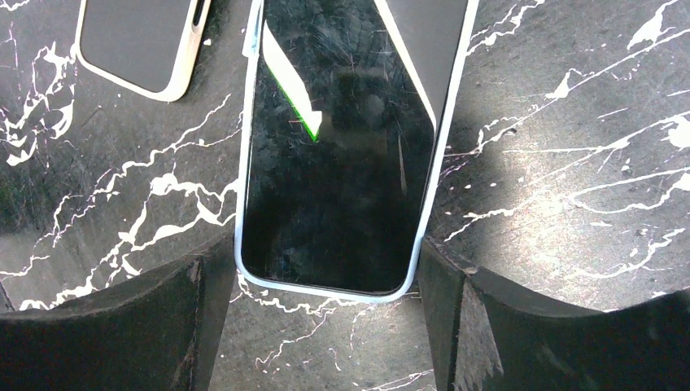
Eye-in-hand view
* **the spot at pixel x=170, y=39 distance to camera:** 0.184 metres.
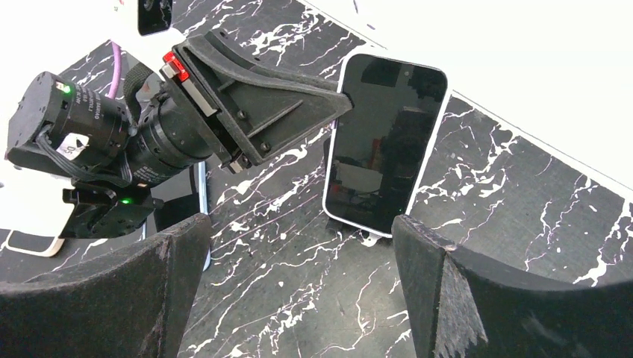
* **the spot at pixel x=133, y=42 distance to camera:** 0.212 metres.
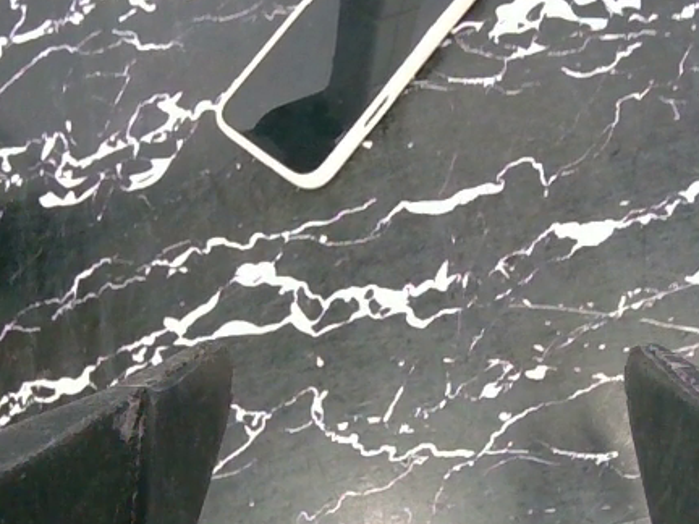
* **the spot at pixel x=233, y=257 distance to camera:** 0.368 metres.
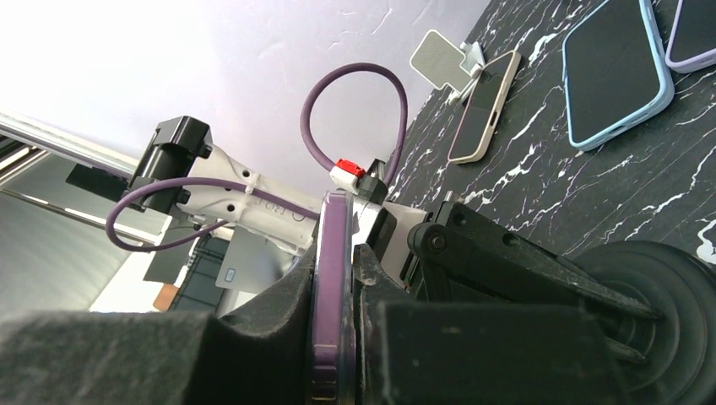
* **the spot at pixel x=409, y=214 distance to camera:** 0.244 metres.
